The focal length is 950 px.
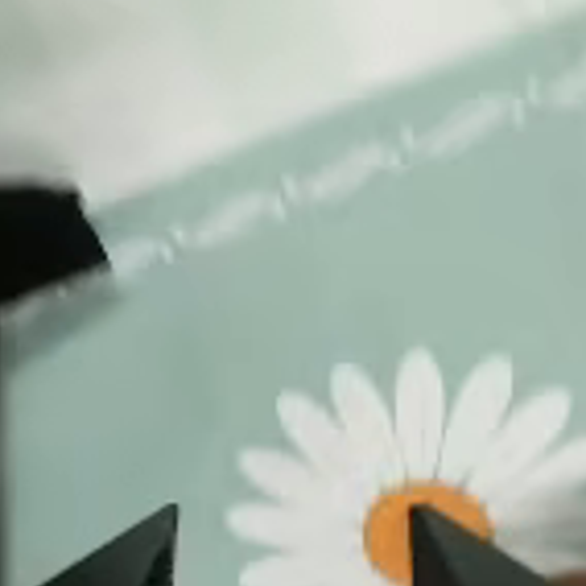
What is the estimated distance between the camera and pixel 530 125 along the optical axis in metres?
0.28

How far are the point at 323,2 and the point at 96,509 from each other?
176 mm

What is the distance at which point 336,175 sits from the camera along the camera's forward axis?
289 millimetres

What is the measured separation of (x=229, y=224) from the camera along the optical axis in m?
0.29

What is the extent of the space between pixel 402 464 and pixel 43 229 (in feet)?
0.45

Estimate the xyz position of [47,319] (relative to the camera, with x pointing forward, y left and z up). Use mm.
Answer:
(305, 79, -9)

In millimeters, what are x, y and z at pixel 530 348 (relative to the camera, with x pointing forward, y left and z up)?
(291, -73, -17)

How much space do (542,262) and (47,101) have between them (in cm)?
15.8

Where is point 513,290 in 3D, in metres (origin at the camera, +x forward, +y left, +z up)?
(0.289, -0.067, 0.001)

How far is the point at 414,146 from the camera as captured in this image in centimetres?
28.6

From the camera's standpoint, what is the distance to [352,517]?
11.95 inches

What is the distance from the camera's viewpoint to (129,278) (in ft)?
0.98

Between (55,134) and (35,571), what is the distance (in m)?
0.15

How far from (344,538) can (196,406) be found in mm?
65

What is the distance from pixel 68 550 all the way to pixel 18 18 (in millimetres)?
172

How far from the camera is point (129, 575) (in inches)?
6.03

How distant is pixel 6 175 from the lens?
29.9 cm

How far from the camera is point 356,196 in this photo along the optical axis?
0.29m
